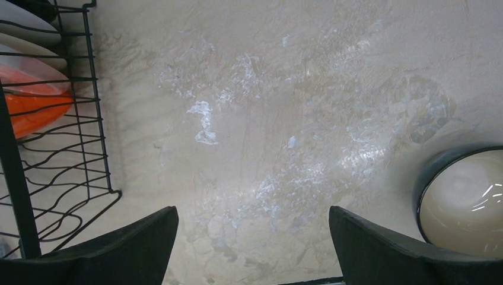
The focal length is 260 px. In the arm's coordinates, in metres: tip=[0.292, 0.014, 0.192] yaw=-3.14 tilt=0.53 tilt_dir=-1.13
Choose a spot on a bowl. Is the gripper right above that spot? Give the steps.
Bowl: at (465, 201)
Where the gripper would land: (288, 138)
Error right in the picture ≈ 0.202 m
Error up in the picture ≈ -0.062 m
Picture right, in the arm's axes = (cos(yaw), sin(yaw)) = (cos(-3.14), sin(-3.14)) = (-1.000, -0.002)
Picture up, in the arm's axes = (-sin(yaw), cos(yaw)) = (0.002, -1.000)
Move = error right × picture right + error up × picture up = 0.202 × (-1.000, -0.002) + (-0.062) × (0.002, -1.000) = (-0.202, 0.062) m
New position = tip + move = (0.292, 0.014) + (-0.202, 0.062) = (0.090, 0.076) m
Distance to move = √((-0.202)² + 0.062²) = 0.211 m
Lined up (within 0.02 m)? 0.211 ≥ 0.02, so no
